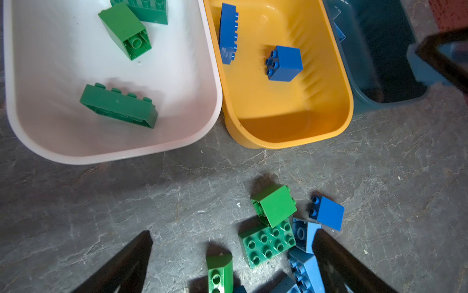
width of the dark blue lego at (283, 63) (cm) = 5.3
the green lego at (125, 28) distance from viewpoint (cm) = 18.4
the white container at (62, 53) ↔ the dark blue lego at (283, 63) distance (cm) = 26.3
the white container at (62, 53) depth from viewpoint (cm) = 18.2
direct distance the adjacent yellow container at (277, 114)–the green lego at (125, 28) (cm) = 21.2
